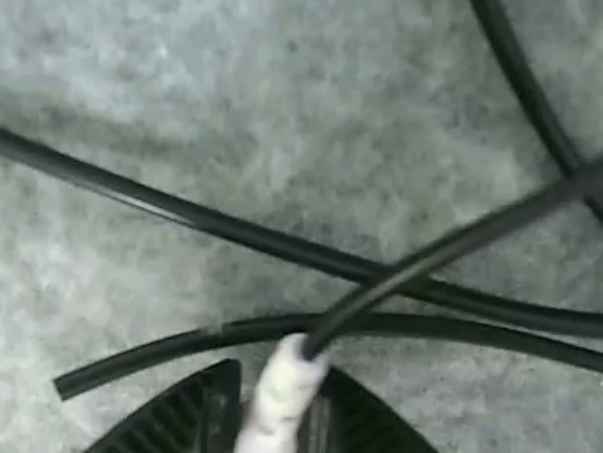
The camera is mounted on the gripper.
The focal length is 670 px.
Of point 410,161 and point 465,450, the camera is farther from point 465,450.
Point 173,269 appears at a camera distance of 4.7in.
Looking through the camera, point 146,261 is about 4.7in away.
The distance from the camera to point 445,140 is 4.3in.
